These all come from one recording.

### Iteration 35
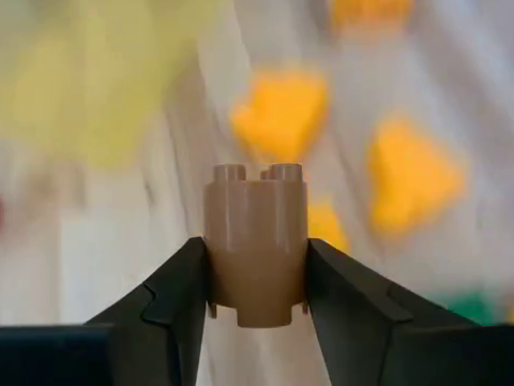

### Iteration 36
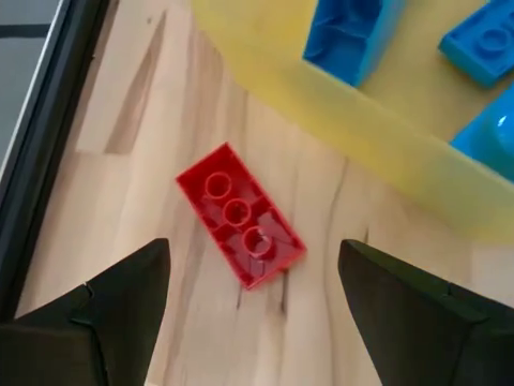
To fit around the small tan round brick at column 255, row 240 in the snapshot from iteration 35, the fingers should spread 28mm.
